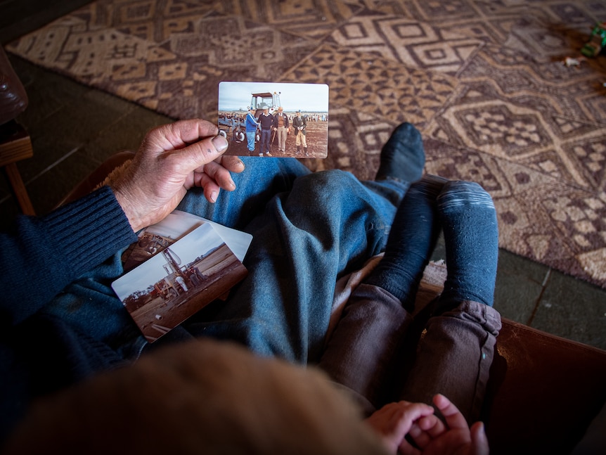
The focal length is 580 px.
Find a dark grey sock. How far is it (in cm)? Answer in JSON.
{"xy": [409, 242], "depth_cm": 70.4}
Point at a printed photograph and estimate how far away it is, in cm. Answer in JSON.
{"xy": [179, 281], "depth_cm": 63.0}
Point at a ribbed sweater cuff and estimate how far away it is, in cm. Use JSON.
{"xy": [91, 229], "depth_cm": 60.9}
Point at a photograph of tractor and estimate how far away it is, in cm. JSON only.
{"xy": [240, 115], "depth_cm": 65.2}
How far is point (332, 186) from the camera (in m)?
0.690
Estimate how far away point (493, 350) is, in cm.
58.7
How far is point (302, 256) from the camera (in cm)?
62.6
